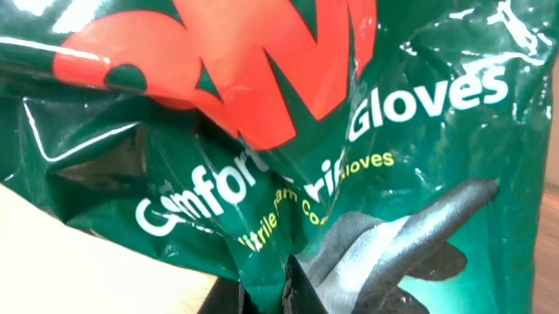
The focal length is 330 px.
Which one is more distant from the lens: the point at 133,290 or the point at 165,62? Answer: The point at 133,290.
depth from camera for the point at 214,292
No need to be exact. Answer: 69mm.
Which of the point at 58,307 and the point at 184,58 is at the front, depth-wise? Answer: The point at 184,58.
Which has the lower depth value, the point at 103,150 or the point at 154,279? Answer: The point at 103,150.
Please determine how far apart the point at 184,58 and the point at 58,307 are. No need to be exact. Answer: 261mm.
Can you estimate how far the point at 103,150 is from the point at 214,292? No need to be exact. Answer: 38mm.
